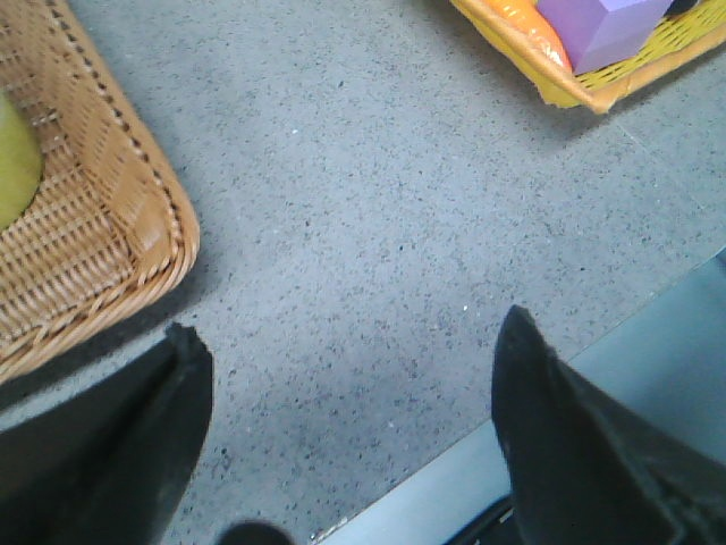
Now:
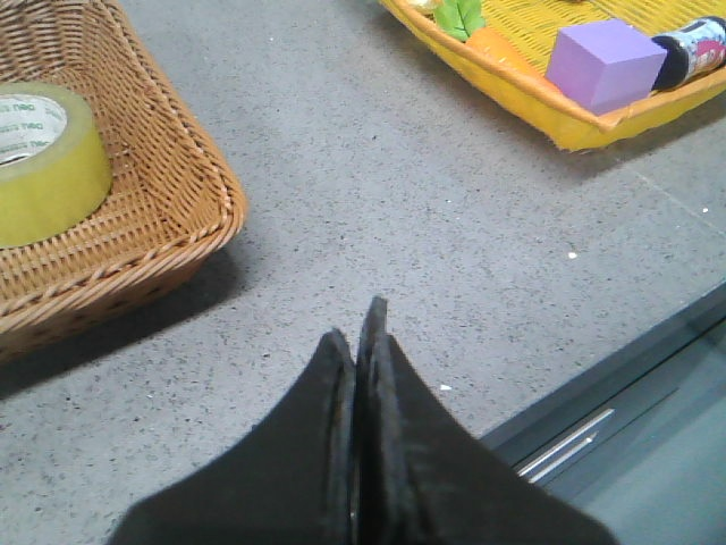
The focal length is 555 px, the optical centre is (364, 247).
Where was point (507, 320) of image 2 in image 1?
[477, 322]
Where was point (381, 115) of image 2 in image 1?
[348, 50]
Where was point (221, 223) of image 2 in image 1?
[172, 257]
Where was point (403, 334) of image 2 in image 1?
[371, 341]
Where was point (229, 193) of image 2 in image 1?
[177, 216]
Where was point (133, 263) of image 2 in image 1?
[80, 316]
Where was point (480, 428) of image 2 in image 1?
[445, 443]
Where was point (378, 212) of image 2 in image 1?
[346, 190]
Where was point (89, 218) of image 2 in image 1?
[23, 215]
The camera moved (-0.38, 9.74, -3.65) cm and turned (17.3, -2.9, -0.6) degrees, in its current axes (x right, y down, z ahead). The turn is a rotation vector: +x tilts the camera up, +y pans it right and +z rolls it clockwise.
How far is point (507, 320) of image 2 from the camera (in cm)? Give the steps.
In image 1: (477, 322)
Lens distortion: small
Without the rotation = (477, 322) rotated by (-17.3, 2.9, 0.6) degrees = (517, 510)
Disparity in y = 510 − 320 = 190 px
Pixels from centre = 510 − 247 = 263 px
Depth = (focal length × move down − pixels from centre × move ahead) ÷ disparity = (555 × 9.74 − 263 × (-3.65)) ÷ 190 = (5405.7 − (-959.95)) ÷ 190 = 6365.65 ÷ 190 = 33.5 cm
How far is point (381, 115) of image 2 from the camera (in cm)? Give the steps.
In image 1: (348, 50)
Lens distortion: small
Without the rotation = (348, 50) rotated by (-17.3, 2.9, 0.6) degrees = (378, 225)
Disparity in y = 225 − 115 = 110 px
Pixels from centre = 225 − 247 = -22 px
Depth = (focal length × move down − pixels from centre × move ahead) ÷ disparity = (555 × 9.74 − (-22) × (-3.65)) ÷ 110 = (5405.7 − 80.3) ÷ 110 = 5325.4 ÷ 110 = 48.4 cm
